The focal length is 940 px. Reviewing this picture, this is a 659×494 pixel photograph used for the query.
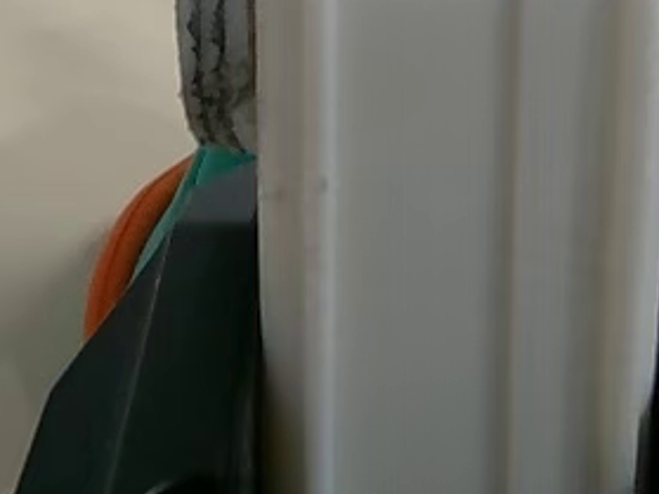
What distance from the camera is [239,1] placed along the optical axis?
0.070 metres

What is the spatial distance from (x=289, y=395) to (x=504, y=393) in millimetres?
14

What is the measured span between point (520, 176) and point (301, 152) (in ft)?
0.048

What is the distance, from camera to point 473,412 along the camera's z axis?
0.063 m

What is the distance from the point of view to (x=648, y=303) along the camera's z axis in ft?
0.205

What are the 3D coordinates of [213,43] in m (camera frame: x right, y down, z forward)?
(-0.009, -0.016, 0.071)

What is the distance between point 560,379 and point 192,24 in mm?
38

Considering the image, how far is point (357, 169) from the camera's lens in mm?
62

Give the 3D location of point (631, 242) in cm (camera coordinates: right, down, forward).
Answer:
(2.0, 0.0, 6.2)

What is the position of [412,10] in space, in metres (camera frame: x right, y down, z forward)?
(0.006, -0.016, 0.061)

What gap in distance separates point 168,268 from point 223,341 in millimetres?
10

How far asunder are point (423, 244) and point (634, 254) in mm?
14

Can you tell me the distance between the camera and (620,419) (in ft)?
0.207

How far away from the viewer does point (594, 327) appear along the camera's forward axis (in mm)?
62

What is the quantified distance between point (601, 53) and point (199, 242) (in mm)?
34

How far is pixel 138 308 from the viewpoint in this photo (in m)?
0.070

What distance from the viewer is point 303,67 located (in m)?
0.061

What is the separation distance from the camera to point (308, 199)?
6.2 centimetres
